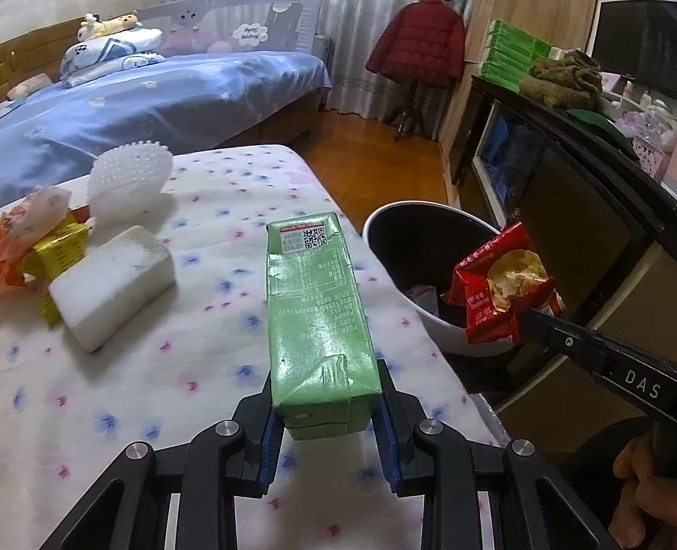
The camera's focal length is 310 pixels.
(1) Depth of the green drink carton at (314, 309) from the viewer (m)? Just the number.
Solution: 0.107
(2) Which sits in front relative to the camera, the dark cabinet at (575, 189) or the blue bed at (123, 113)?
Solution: dark cabinet
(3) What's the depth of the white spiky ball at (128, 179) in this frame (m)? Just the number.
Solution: 0.202
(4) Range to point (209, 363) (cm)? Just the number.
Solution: 15.3
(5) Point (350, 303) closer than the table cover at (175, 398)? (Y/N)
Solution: Y
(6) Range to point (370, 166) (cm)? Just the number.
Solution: 158.1
